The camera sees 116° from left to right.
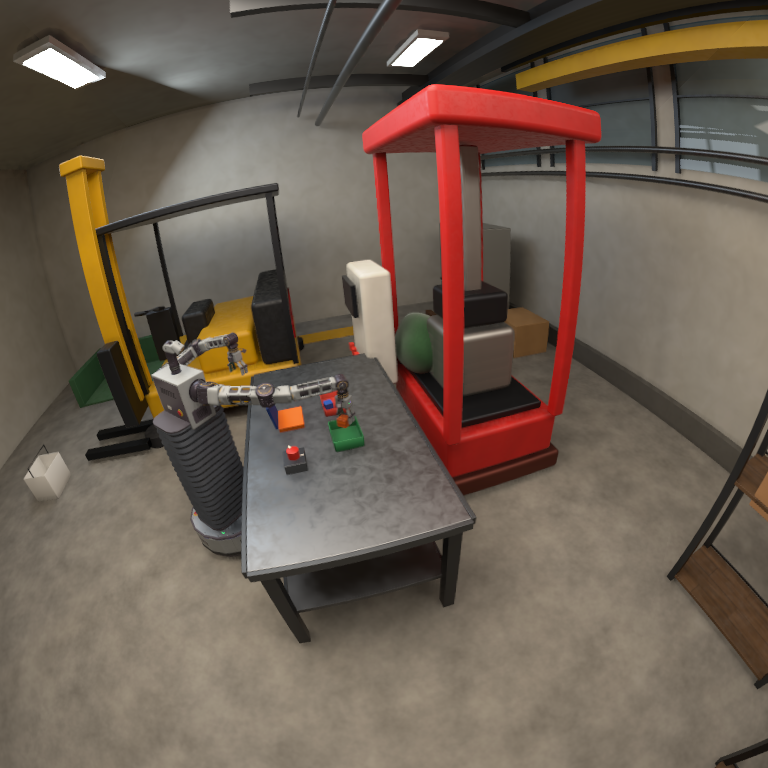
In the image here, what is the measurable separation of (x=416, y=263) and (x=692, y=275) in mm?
4870

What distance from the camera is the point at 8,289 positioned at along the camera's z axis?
12.267ft

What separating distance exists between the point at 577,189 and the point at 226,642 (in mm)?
3465

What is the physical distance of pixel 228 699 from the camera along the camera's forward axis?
57.72 inches

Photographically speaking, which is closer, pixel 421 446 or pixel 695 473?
pixel 421 446

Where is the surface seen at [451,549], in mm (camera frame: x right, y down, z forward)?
(325, 797, 1697)

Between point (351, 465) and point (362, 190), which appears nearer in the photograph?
point (351, 465)

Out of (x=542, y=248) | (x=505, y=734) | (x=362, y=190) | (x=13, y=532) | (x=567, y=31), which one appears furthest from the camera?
(x=362, y=190)

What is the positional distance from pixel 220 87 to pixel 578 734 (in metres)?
7.332

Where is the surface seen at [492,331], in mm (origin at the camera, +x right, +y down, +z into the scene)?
(791, -383, 2683)

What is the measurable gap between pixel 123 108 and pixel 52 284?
11.571ft

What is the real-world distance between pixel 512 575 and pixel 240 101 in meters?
7.046

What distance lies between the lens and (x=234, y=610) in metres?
2.009

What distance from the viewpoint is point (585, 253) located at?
4.090 metres

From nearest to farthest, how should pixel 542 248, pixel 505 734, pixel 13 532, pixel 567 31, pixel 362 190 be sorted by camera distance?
pixel 505 734 < pixel 567 31 < pixel 13 532 < pixel 542 248 < pixel 362 190

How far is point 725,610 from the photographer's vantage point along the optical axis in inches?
54.90

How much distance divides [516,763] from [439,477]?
1.588m

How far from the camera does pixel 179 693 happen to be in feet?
4.750

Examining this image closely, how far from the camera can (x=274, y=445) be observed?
2.162 meters

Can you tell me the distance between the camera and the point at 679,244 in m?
2.713

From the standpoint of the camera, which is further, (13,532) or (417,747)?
(13,532)

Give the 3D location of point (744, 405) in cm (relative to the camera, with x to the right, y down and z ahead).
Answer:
(322.6, 19.2, 231.8)

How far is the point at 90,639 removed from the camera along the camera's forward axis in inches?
64.19
